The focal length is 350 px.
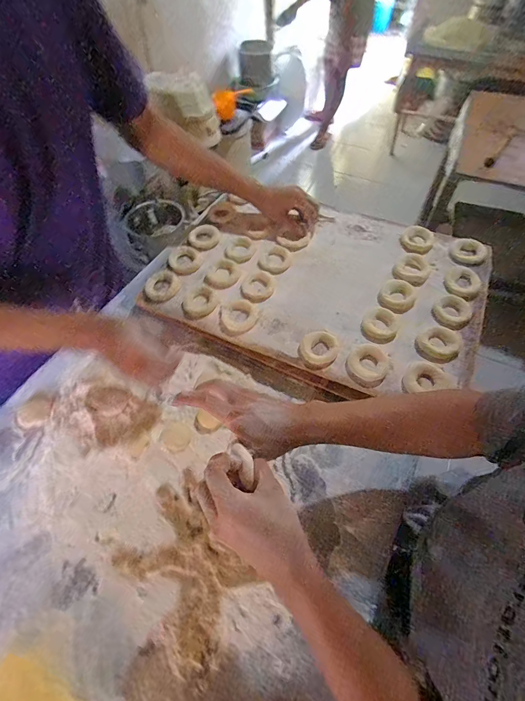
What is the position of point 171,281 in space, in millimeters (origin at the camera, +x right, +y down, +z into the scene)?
(-175, -138, 680)

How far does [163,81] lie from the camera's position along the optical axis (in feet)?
4.983

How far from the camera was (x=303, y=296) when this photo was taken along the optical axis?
655mm

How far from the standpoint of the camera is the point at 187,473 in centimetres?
52.9

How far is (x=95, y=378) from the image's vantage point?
0.610 m

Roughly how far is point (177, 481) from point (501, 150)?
1.818 meters

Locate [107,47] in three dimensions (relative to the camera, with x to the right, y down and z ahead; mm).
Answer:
(-264, -521, 587)

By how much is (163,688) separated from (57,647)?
0.137 metres

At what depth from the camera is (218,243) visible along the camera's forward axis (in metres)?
0.728

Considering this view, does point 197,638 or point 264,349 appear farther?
point 264,349

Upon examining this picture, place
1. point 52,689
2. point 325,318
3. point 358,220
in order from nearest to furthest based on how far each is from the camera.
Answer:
point 52,689, point 325,318, point 358,220

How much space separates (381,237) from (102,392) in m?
0.627

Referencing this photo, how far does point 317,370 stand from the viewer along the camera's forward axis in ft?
1.871

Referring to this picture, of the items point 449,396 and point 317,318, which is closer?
point 449,396

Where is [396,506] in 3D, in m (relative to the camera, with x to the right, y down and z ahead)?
(0.193, 0.220, 0.492)

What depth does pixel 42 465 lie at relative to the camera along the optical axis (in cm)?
55.4

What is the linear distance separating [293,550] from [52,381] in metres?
0.501

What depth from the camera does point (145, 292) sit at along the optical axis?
67.7 cm

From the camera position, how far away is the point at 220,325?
0.625m

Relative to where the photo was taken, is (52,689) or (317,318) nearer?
(52,689)

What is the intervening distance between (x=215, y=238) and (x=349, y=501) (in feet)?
1.841

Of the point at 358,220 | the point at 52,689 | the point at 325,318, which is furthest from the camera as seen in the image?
the point at 358,220

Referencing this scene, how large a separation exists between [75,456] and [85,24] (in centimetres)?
68.8
